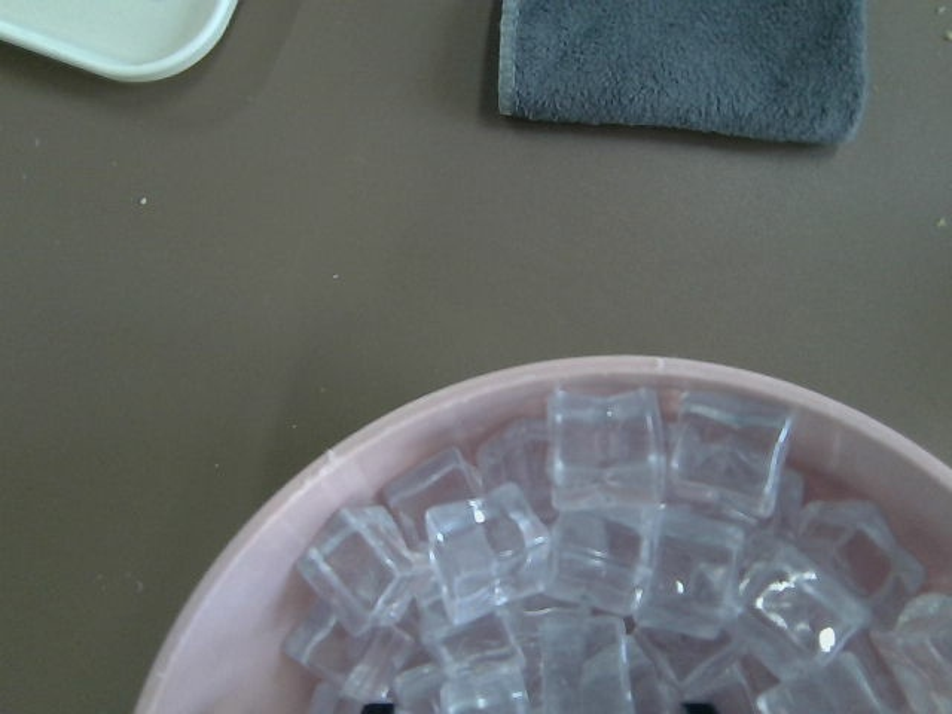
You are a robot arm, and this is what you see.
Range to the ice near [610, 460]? I'd estimate 0.15 m.
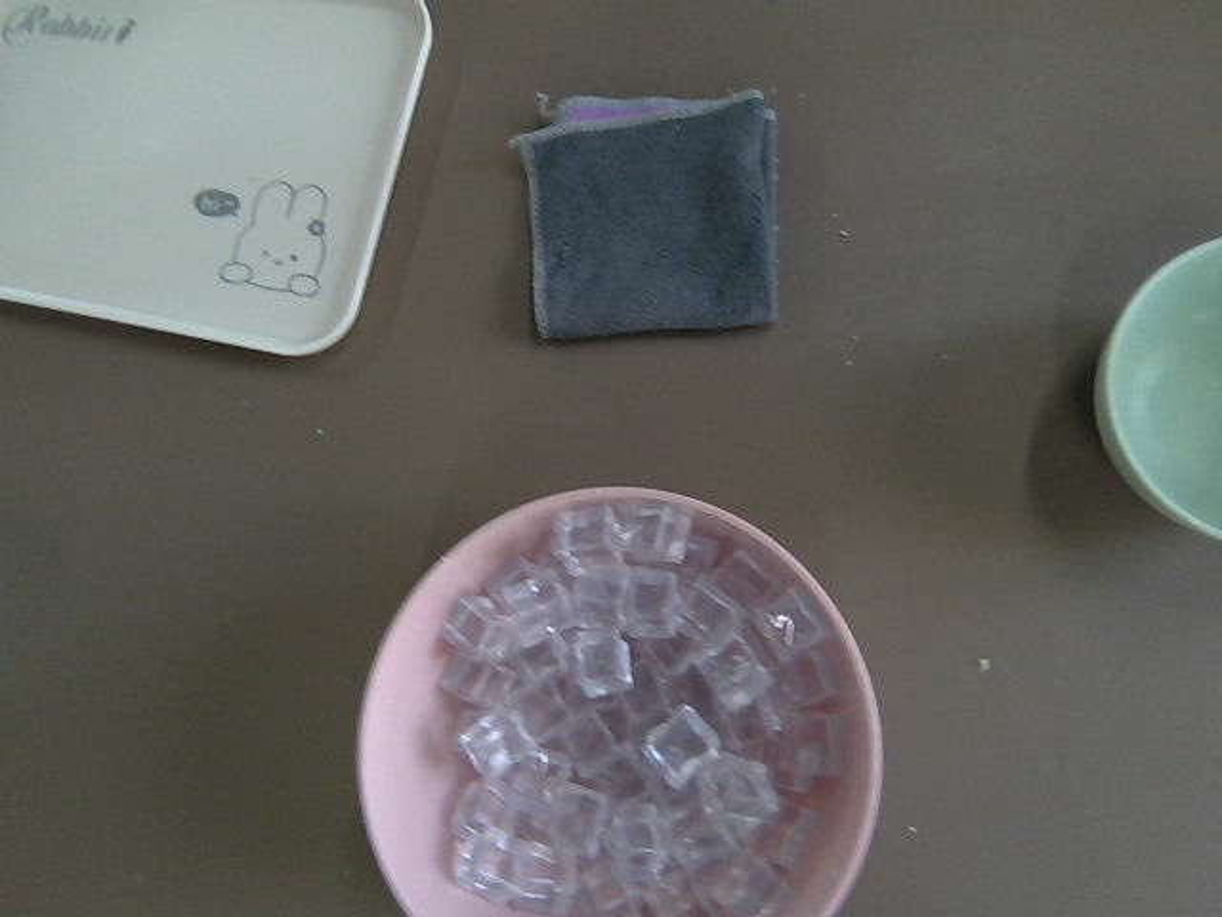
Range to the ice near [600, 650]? I'd estimate 0.37 m.
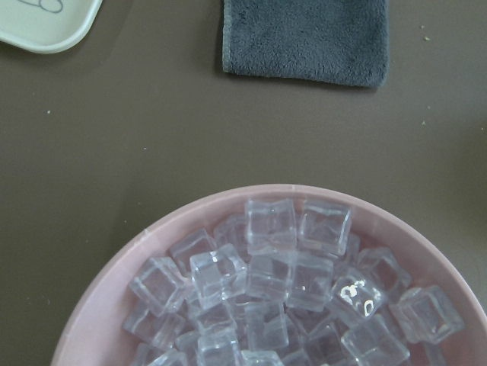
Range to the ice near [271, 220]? I'd estimate 0.17 m.
